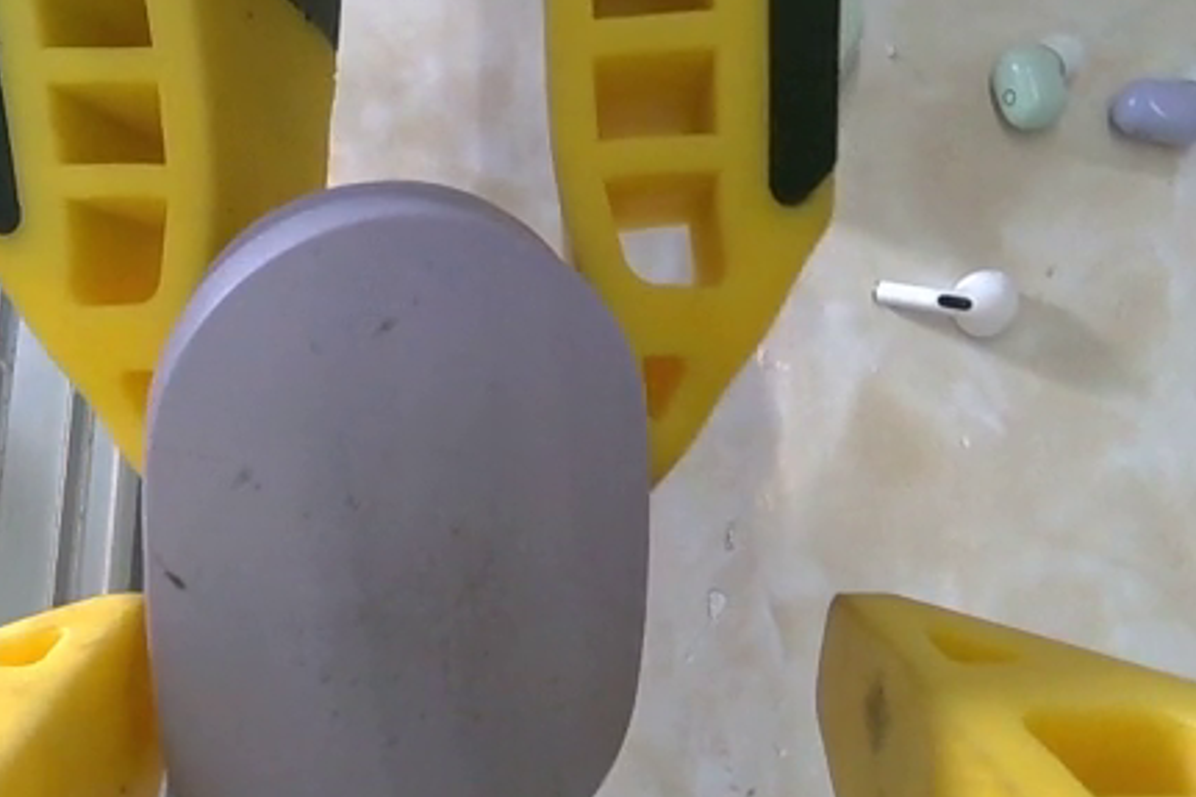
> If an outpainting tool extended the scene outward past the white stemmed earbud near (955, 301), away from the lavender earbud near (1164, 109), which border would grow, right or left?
Left
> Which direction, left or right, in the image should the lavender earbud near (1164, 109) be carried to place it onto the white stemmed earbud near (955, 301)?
Left
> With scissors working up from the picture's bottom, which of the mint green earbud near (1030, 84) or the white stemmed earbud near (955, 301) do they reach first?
The white stemmed earbud
